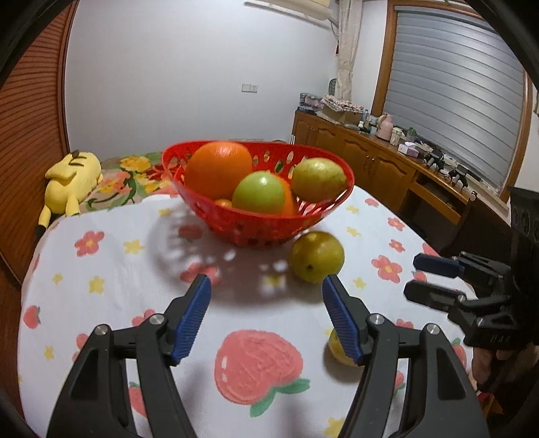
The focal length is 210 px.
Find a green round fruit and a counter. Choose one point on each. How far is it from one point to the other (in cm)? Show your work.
Green round fruit: pixel (259, 192), depth ≈ 18.2 cm
Counter: pixel (111, 270), depth ≈ 19.2 cm
Difference across the image ≈ 19.9 cm
Depth difference = 19.2 - 18.2 = 1.0 cm
Straight-line distance = √(difference across the image² + depth difference²) = √(19.9² + 1.0²) = 19.9 cm
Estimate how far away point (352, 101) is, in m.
1.82
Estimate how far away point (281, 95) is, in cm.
194.5
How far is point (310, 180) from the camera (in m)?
0.22
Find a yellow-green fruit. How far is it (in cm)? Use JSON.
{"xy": [318, 179], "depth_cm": 22.0}
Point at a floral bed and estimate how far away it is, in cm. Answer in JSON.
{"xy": [134, 172], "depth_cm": 94.3}
